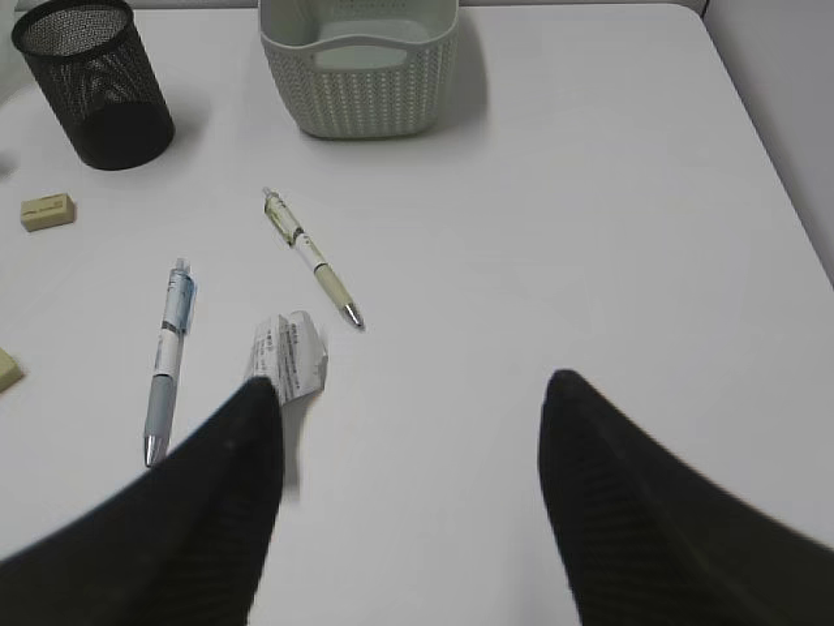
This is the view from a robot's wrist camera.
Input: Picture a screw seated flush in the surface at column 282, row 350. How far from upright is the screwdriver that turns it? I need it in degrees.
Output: 71
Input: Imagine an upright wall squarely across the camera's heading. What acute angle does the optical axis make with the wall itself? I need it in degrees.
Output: 35
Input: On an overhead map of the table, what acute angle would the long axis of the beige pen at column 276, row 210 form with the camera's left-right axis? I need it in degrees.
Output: 57
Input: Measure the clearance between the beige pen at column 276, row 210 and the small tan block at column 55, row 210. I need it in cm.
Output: 14
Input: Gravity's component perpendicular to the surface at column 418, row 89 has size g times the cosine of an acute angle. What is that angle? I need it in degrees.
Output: 81
